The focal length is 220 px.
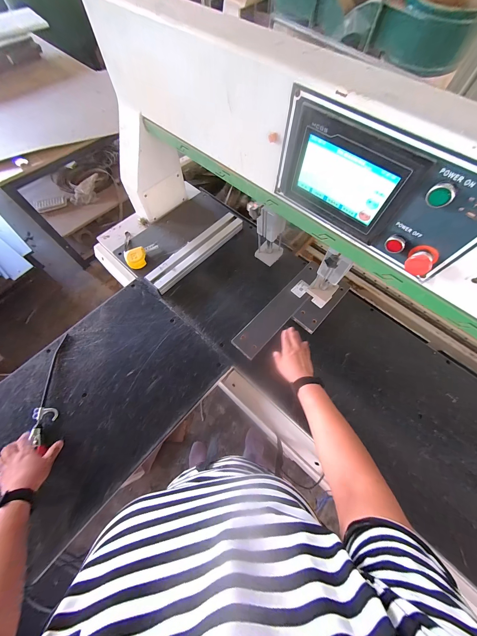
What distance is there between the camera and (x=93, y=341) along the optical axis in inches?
26.63

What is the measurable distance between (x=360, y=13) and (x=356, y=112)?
6.007 feet

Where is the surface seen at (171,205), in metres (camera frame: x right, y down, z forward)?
(-0.271, -0.452, 0.895)

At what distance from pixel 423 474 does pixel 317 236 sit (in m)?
0.642

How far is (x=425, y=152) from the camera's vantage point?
0.277 m

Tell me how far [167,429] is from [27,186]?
1.571 m

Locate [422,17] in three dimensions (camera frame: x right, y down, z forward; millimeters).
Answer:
(1003, -1640, 1212)

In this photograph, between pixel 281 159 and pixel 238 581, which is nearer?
pixel 238 581

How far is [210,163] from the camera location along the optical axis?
561mm

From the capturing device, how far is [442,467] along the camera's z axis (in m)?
0.565

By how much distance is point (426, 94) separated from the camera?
0.296 metres

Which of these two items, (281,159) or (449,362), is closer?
(281,159)

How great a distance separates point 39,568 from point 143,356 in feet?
1.520

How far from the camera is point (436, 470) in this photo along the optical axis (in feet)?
1.838

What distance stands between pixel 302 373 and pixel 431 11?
6.853 feet

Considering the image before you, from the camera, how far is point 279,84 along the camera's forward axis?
0.338m

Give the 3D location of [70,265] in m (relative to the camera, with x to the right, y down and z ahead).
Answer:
(-1.185, -0.370, 1.565)

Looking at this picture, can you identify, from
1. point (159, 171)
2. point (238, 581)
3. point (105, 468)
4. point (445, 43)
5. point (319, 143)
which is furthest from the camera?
point (445, 43)

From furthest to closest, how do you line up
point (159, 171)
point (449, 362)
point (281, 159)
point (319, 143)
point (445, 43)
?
point (445, 43)
point (159, 171)
point (449, 362)
point (281, 159)
point (319, 143)

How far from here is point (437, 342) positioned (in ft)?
3.329

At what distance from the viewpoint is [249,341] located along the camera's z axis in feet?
2.194

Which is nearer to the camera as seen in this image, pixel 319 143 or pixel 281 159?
pixel 319 143

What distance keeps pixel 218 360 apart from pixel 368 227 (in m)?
0.483
